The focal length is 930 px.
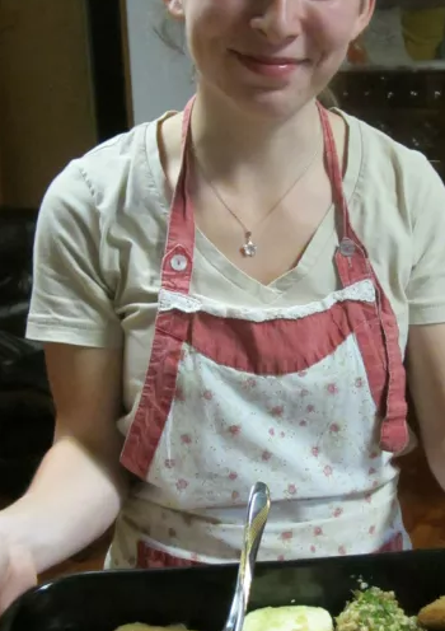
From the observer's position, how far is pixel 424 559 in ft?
2.65

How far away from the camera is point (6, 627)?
29.3 inches

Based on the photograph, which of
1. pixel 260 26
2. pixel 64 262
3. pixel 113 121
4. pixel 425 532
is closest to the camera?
pixel 260 26

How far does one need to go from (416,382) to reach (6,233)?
2.42 meters

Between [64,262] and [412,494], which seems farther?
[412,494]

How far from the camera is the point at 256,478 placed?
0.88m

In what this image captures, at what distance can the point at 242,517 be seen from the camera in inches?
35.0

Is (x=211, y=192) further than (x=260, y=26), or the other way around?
(x=211, y=192)

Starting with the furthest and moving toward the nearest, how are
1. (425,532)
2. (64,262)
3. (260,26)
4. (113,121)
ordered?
(113,121)
(425,532)
(64,262)
(260,26)

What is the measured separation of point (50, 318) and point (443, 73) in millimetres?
3074

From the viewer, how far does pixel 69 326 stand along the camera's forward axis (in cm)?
88

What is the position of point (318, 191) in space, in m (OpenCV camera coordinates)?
(0.10, -0.12, 0.93)

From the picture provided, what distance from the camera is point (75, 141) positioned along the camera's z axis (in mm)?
4099

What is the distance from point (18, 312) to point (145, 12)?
1527 millimetres

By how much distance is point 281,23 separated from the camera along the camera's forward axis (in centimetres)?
75

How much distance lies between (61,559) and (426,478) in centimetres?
232

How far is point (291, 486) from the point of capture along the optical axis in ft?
2.88

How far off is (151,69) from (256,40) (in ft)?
11.5

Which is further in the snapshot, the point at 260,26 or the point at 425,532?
the point at 425,532

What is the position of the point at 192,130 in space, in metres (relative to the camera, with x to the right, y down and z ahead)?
(-0.03, -0.19, 0.94)

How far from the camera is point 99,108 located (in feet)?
13.3

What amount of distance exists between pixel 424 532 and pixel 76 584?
2067mm

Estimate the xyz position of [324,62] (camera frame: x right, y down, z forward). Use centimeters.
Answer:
(9, -22, 80)
